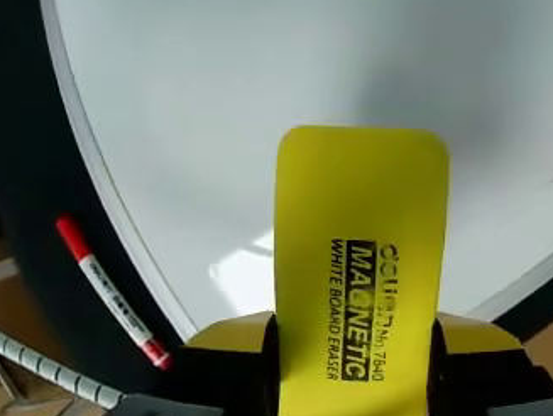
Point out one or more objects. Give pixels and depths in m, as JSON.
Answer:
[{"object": "eraser", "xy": [361, 276], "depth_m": 0.092}, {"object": "marker", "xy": [110, 291], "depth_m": 0.255}]

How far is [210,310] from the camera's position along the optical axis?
0.799 ft

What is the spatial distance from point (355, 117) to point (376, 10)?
0.072 meters

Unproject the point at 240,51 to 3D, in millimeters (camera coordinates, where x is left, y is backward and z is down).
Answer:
(26, -215, -99)

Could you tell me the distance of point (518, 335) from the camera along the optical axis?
0.212 m

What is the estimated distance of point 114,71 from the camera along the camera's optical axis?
0.234 meters

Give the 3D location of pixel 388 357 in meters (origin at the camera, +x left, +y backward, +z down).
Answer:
(-0.029, -0.090, 0.043)

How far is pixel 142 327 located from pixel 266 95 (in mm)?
196

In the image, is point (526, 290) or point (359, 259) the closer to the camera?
point (359, 259)

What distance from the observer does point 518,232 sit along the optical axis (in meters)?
0.198

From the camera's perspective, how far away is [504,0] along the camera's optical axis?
6.93 inches

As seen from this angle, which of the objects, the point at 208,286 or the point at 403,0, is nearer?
the point at 403,0

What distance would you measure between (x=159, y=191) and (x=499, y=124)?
231mm

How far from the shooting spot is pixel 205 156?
0.228 metres

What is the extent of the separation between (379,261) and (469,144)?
0.150 meters

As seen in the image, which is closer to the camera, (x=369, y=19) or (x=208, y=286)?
(x=369, y=19)

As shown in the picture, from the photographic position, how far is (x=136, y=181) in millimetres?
241

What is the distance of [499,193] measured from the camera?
0.648ft
